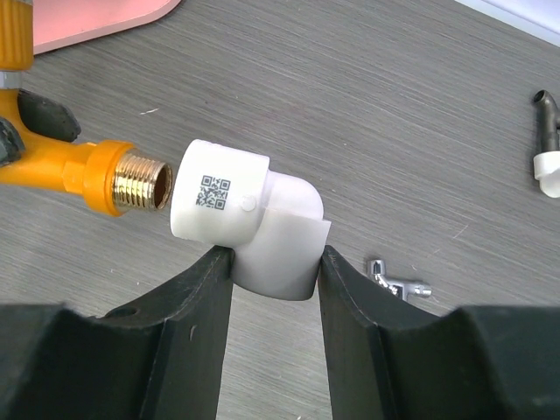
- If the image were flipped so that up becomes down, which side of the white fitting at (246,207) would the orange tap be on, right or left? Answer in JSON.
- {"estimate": "left"}
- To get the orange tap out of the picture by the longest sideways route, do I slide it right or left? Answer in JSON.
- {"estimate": "right"}
